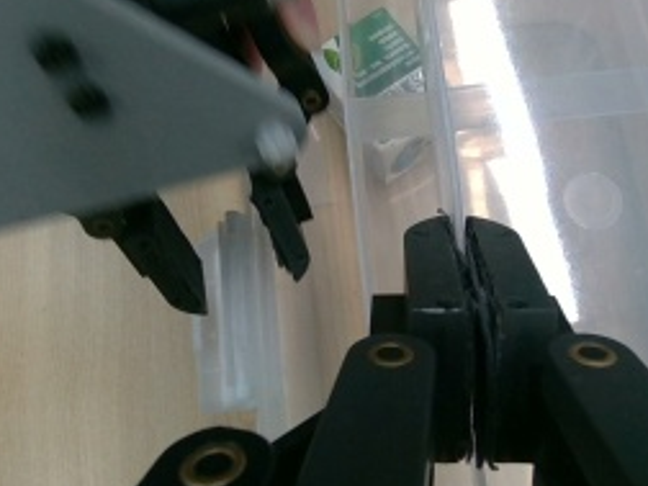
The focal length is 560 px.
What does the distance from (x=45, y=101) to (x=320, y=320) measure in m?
0.210

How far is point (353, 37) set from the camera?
0.847ft

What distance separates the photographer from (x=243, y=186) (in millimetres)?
299

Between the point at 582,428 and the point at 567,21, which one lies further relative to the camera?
the point at 567,21

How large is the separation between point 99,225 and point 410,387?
4.94 inches

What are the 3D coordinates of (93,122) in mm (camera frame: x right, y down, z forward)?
(-32, -17, 83)

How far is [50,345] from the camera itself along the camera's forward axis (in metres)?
0.292

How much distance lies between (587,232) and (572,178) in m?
0.020

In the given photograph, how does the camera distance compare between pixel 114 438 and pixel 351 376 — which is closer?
pixel 351 376

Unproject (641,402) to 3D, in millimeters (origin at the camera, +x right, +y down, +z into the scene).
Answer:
(35, 18, 58)

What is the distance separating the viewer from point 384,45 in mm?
255

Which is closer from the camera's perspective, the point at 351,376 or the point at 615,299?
the point at 351,376

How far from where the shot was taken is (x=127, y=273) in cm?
29.6

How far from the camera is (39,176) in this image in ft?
0.293

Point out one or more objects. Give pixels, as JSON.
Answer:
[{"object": "lid", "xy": [438, 88]}]

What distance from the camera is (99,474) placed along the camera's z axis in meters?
0.275

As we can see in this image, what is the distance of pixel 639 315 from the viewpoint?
7.09 inches
